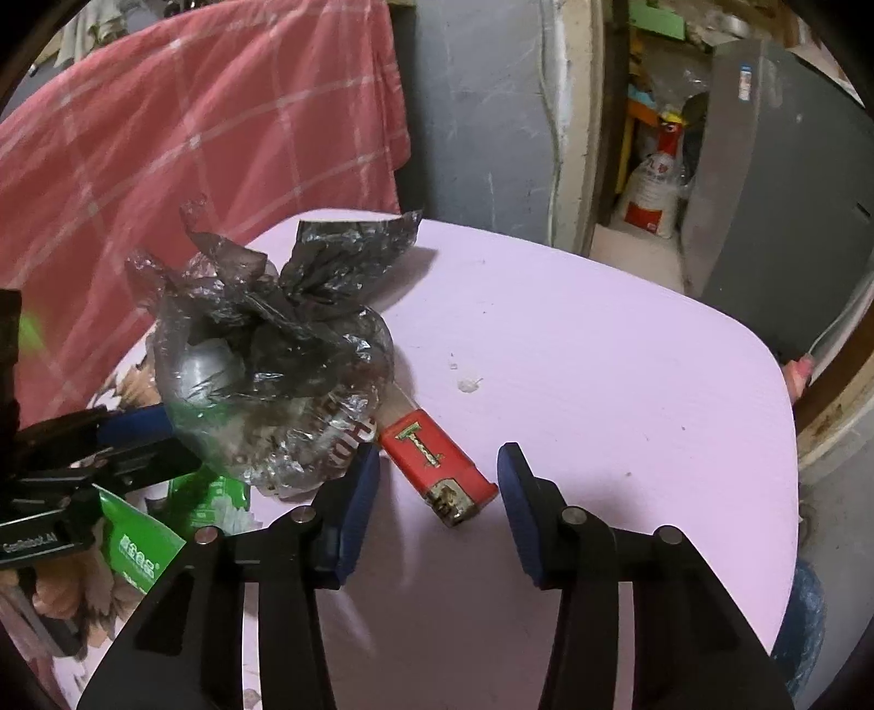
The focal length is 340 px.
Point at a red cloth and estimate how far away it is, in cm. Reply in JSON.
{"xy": [268, 109], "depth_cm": 22.3}
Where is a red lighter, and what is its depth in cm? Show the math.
Position in the image: (432, 462)
Opposite edges: (405, 476), (448, 436)
Apparent span = √((448 - 405)² + (476 - 436)²) = 59 px
Real span ≈ 2.2 cm
Distance from the camera = focal length × real span / apparent span = 340 × 2.2 / 59 = 12.7 cm
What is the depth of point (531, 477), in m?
0.092
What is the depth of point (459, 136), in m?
0.431
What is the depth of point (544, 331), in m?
0.164
